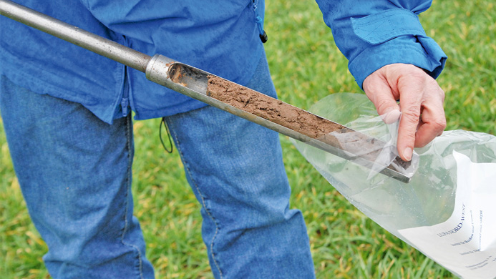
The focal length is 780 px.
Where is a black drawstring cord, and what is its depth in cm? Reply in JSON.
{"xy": [167, 135], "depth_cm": 134.3}
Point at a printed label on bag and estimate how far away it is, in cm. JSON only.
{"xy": [482, 219], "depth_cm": 91.8}
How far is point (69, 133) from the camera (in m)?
1.00
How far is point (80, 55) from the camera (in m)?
0.99
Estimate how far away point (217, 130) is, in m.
1.02
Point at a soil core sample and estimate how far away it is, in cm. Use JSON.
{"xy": [270, 108], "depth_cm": 88.8}
